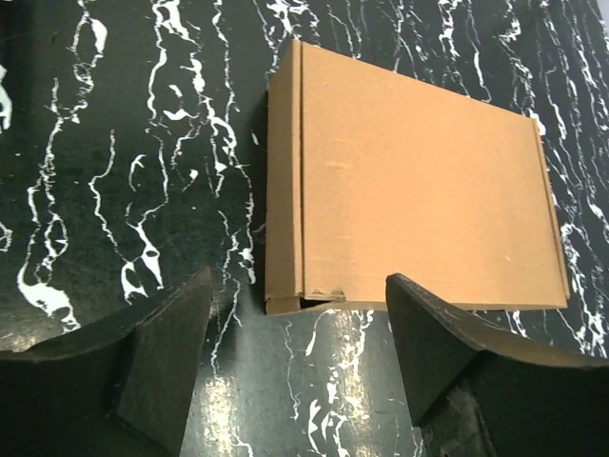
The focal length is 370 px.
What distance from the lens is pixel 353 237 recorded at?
24.4 centimetres

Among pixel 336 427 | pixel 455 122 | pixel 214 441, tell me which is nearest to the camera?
pixel 214 441

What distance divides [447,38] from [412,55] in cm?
7.1

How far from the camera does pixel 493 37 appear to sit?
0.477 metres

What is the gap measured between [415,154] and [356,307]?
12.5 cm

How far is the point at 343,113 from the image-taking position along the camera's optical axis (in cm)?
26.3

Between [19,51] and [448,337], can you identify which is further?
[19,51]

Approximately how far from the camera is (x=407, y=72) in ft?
1.290

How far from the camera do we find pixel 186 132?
0.909ft

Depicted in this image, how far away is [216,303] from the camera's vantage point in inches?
10.17

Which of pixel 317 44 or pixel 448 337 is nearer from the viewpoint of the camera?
pixel 448 337

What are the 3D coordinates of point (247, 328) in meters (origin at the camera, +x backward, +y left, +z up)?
(-0.263, 0.041, -0.069)

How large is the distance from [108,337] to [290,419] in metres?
0.214

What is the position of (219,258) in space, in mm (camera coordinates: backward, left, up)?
(-266, 62, -19)

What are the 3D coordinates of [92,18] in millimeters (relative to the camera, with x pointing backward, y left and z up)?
(-267, 155, 155)

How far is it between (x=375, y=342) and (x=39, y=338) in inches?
9.13

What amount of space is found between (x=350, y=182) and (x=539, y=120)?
0.371m

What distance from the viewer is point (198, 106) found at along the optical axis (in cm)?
28.6

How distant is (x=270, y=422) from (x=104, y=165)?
20.9 cm

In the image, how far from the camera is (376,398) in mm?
293

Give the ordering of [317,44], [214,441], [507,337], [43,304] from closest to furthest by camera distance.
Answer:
[507,337], [43,304], [214,441], [317,44]

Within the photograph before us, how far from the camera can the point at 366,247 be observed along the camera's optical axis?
0.246m

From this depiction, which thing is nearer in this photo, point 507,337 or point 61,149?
point 507,337
